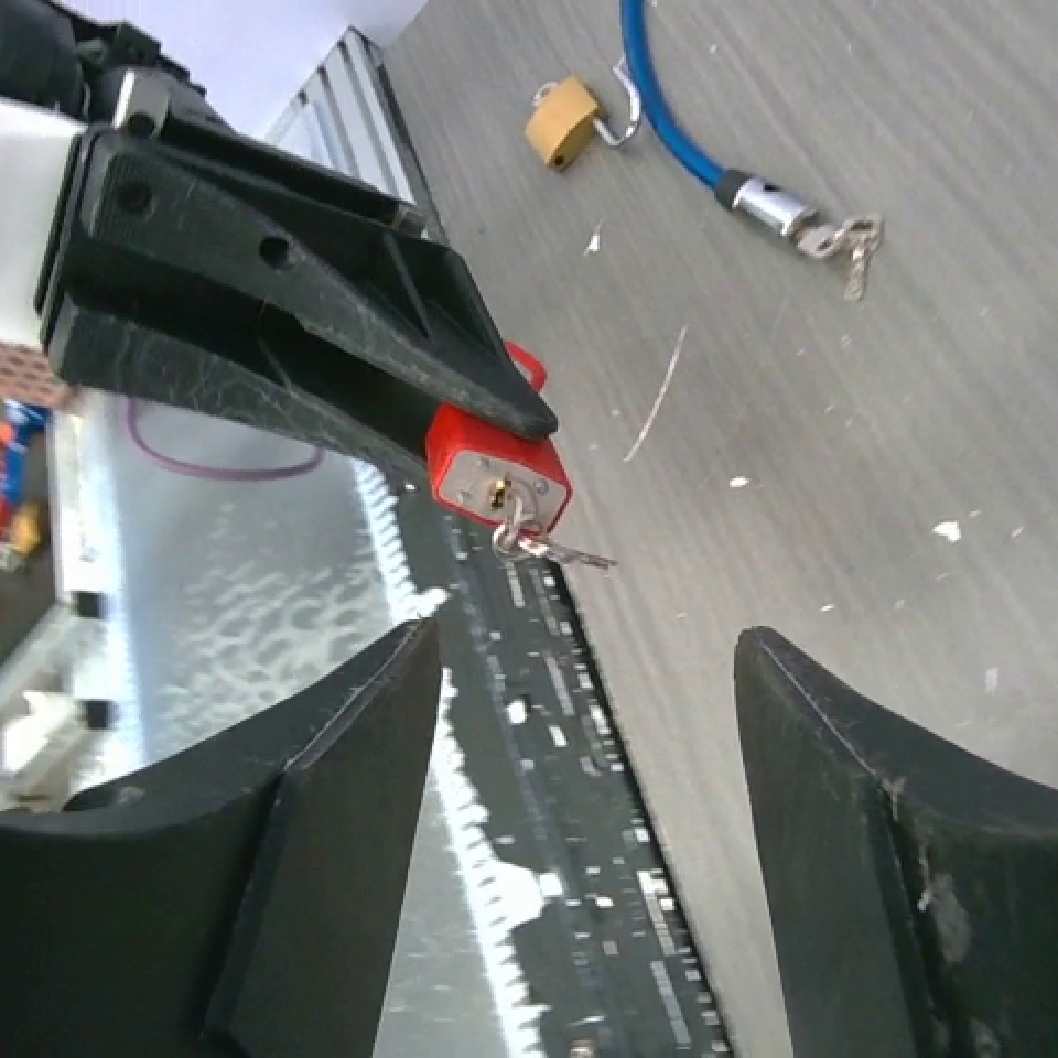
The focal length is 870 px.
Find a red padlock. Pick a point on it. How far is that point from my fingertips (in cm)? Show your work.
Where the fingertips would meet: at (586, 643), depth ≈ 14.9 cm
Red padlock: at (494, 474), depth ≈ 20.9 cm
Ahead = object depth - fingertip depth = 20.9 - 14.9 = 6.0 cm
Right of the fingertips ≈ -2.3 cm
Down from the fingertips ≈ -3.3 cm
Distance = √(ahead² + right² + down²) = √(6.0² + (-2.3)² + (-3.3)²) = 7.2 cm
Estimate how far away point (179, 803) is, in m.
0.073
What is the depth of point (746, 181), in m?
0.435
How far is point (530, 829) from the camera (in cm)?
47.6
